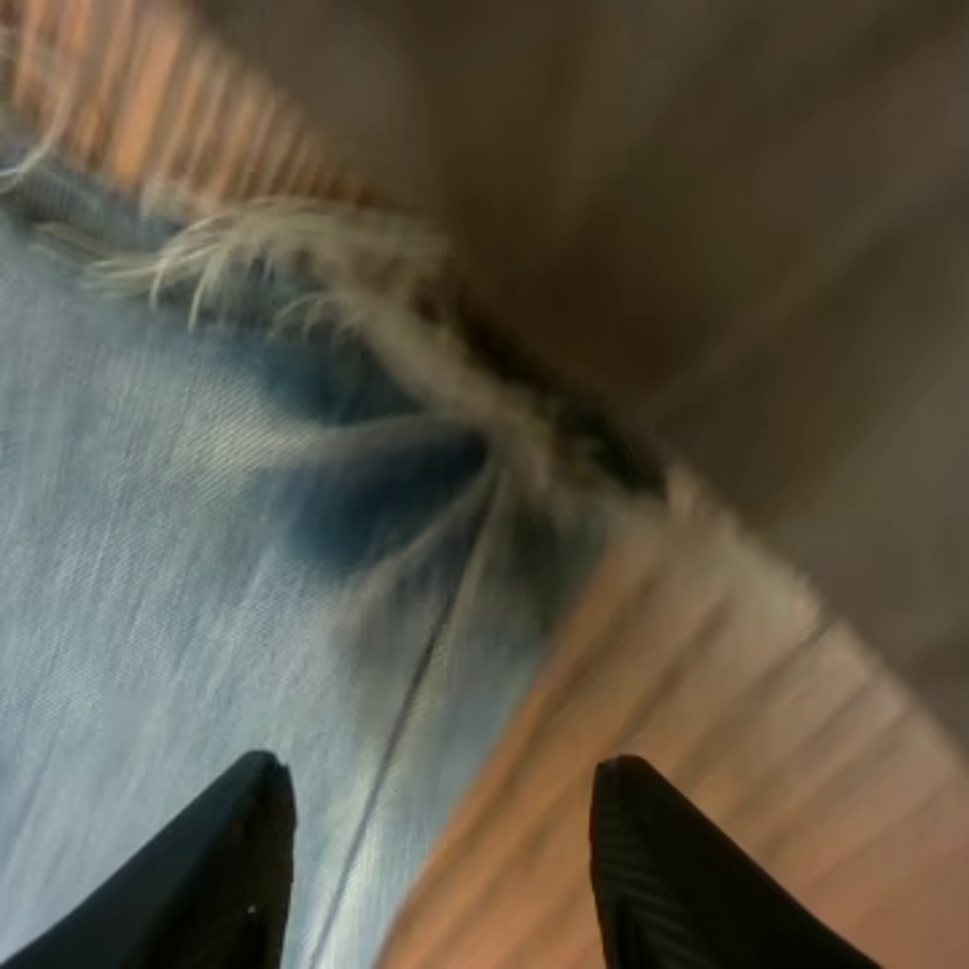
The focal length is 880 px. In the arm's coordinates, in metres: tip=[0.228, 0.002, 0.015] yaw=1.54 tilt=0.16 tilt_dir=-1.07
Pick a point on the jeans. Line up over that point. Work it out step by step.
Jeans: pixel (49, 539)
Going straight down, the gripper lands at: (466, 645)
Gap right in the image ≈ -0.059 m
Gap up in the image ≈ 0.009 m
Image right, in the arm's axes = (cos(yaw), sin(yaw)) = (cos(1.54), sin(1.54)) = (0.031, 1.000)
Image up, in the arm's axes = (-sin(yaw), cos(yaw)) = (-1.000, 0.031)
Move = gap right * image right + gap up * image up = -0.059 * (0.031, 1.000) + 0.009 * (-1.000, 0.031) = (-0.011, -0.059) m
Goal = tip + move = (0.228, 0.002) + (-0.011, -0.059) = (0.217, -0.057) m
Length of the move = sqrt((-0.011)^2 + (-0.059)^2) = 0.060 m
Lined up before moving (within 0.02 m)? 0.060 >= 0.02, so no
